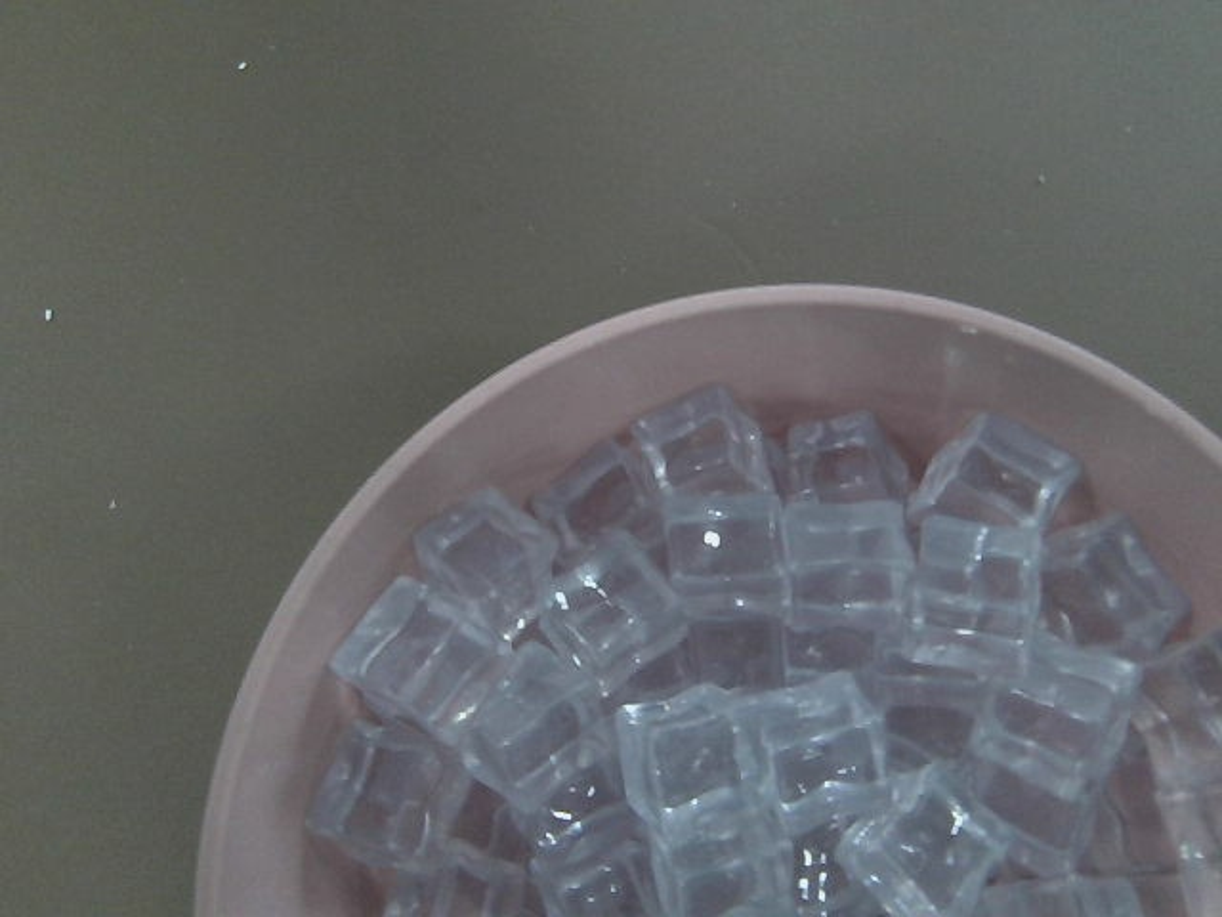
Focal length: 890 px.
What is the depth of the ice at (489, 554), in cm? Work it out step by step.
Physical size ≈ 2.6 cm
Opposite edges: (441, 514), (539, 596)
Apparent size = √((539 - 441)² + (596 - 514)²) = 128 px
Distance = focal length × physical size / apparent size = 890 × 2.6 / 128 = 18.1 cm
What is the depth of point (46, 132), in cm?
26.6
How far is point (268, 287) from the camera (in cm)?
25.8
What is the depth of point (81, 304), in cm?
25.8
